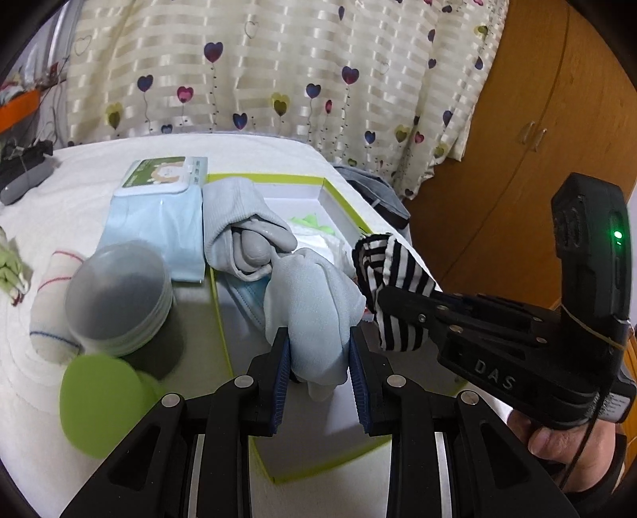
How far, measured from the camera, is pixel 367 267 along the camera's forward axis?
6.78 inches

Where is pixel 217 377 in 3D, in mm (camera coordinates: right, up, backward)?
(-64, -68, -137)

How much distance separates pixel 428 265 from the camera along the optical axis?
1.008 m

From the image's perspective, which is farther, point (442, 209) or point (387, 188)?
point (442, 209)

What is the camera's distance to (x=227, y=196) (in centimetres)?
14.8

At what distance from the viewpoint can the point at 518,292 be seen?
0.648 metres

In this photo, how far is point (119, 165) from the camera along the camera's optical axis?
267 mm

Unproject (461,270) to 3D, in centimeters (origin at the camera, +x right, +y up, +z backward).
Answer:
(57.1, 0.2, -85.9)

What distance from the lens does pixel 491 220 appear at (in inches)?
27.97

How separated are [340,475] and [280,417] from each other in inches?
3.48

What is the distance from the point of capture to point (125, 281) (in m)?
0.101

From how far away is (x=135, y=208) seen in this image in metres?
0.131

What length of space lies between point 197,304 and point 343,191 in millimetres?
285

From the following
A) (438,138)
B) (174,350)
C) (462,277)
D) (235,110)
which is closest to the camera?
(174,350)

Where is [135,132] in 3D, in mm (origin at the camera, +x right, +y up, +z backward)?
(-472, 357, -426)

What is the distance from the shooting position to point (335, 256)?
0.188 metres

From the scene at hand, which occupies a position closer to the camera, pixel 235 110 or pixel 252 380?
pixel 252 380

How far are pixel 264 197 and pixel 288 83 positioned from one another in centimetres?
50.9

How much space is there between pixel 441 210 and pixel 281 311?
98.0 centimetres

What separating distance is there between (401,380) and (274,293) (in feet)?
0.240

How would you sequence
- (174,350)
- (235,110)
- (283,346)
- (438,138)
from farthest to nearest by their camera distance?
(438,138)
(235,110)
(174,350)
(283,346)

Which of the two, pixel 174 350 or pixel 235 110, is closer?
pixel 174 350

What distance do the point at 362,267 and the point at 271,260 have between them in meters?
0.066
